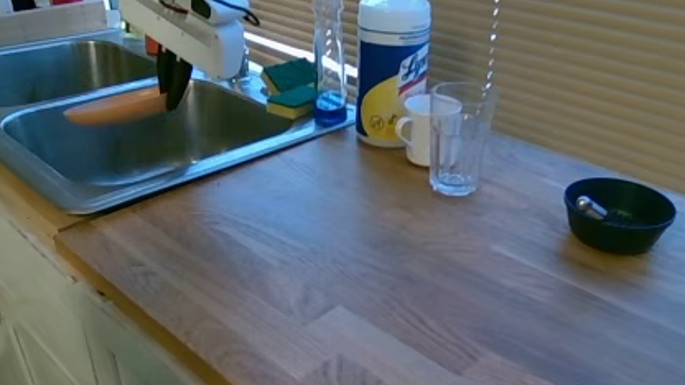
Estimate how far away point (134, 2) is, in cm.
89.2
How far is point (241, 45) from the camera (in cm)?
85.5
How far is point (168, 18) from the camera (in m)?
0.869
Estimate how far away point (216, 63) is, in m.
0.853
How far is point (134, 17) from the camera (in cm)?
90.4
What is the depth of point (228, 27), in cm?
83.0
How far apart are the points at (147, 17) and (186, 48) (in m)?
0.077
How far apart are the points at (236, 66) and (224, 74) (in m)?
0.022
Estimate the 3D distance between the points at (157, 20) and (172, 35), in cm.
3.0
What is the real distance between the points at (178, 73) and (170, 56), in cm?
2.4
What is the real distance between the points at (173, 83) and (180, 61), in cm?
3.8
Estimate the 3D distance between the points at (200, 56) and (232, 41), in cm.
5.6
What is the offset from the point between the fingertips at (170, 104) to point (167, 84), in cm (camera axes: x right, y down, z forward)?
0.3, -2.2, -3.1
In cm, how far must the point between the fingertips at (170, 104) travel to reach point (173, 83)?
4.8
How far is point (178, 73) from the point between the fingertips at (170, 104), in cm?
6.9
